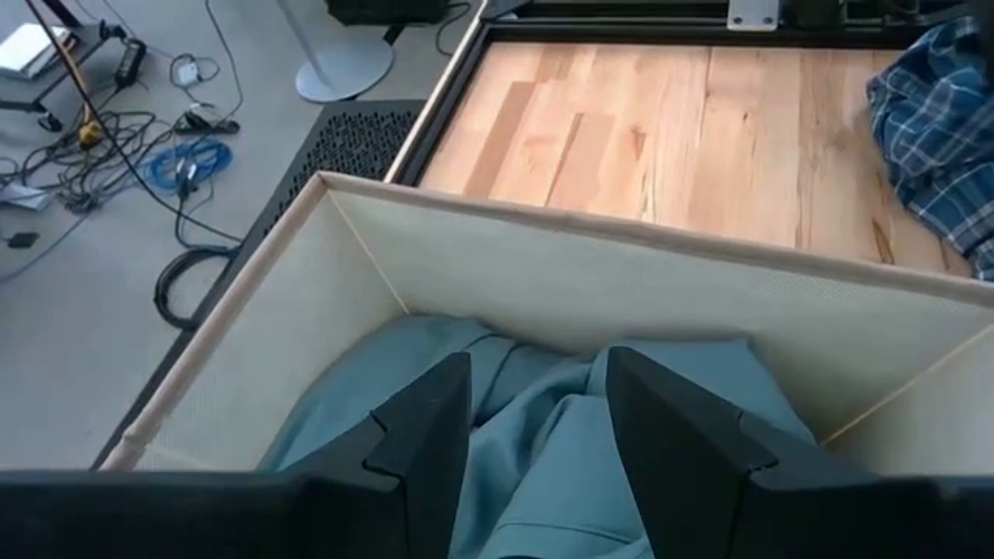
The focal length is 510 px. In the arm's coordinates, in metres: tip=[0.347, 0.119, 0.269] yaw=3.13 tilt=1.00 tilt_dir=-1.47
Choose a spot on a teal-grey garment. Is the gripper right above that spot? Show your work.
Teal-grey garment: pixel (547, 503)
Where the gripper would land: (577, 500)
Error right in the image ≈ -0.012 m
Error up in the image ≈ -0.001 m
Image right, in the arm's axes = (cos(yaw), sin(yaw)) = (cos(3.13), sin(3.13)) = (-1.000, 0.012)
Image up, in the arm's axes = (-sin(yaw), cos(yaw)) = (-0.012, -1.000)
Move = error right × image right + error up × image up = -0.012 × (-1.000, 0.012) + (-0.001) × (-0.012, -1.000) = (0.012, 0.001) m
Target = tip + move = (0.347, 0.119) + (0.012, 0.001) = (0.359, 0.120) m
Distance to move = √(0.012² + 0.001²) = 0.012 m
Lined up (within 0.02 m)? 0.012 < 0.02, so yes
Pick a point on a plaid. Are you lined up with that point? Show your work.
Plaid: pixel (929, 95)
Where the gripper would land: (577, 500)
Error right in the image ≈ 0.279 m
Error up in the image ≈ 0.277 m
Image right, in the arm's axes = (cos(yaw), sin(yaw)) = (cos(3.13), sin(3.13)) = (-1.000, 0.012)
Image up, in the arm's axes = (-sin(yaw), cos(yaw)) = (-0.012, -1.000)
Move = error right × image right + error up × image up = 0.279 × (-1.000, 0.012) + 0.277 × (-0.012, -1.000) = (-0.282, -0.274) m
Target = tip + move = (0.347, 0.119) + (-0.282, -0.274) = (0.065, -0.155) m
Distance to move = √((-0.282)² + (-0.274)²) = 0.393 m
Lined up (within 0.02 m)? 0.393 ≥ 0.02, so no
